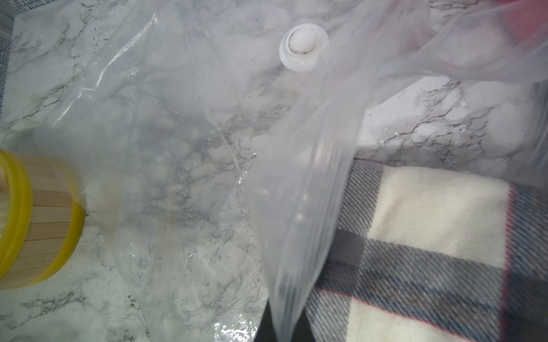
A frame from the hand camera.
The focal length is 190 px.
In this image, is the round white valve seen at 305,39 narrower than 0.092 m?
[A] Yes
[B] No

A

